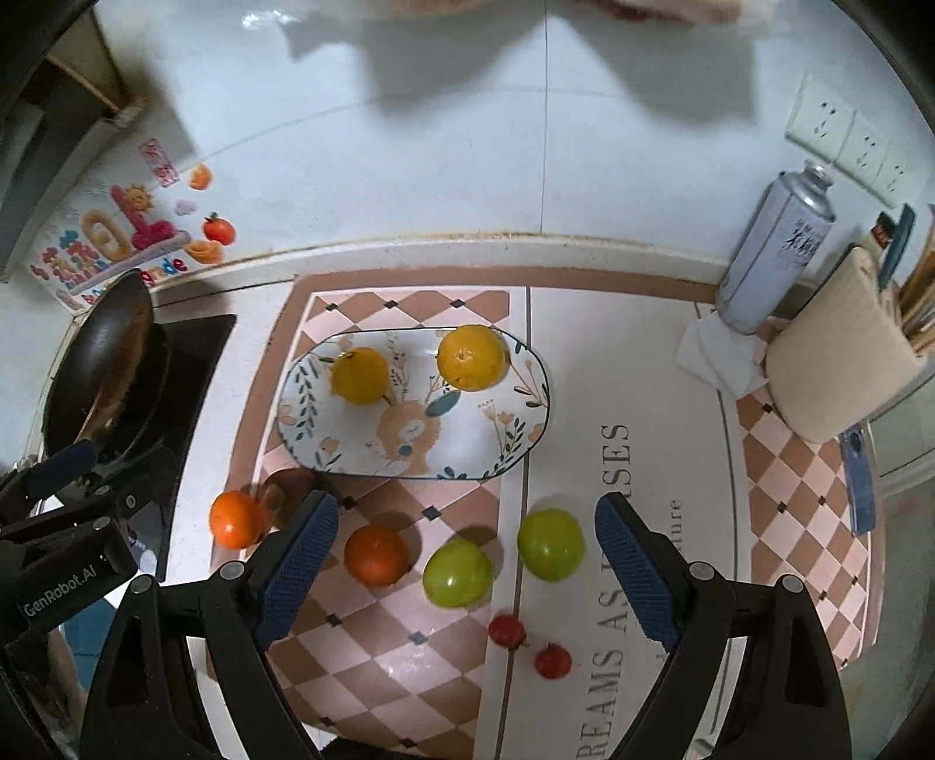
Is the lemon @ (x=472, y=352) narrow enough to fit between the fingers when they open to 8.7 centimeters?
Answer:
yes
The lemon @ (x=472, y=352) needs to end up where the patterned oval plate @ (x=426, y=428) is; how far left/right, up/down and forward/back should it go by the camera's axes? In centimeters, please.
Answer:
4.3 centimeters left, 6.8 centimeters down, 3.5 centimeters forward
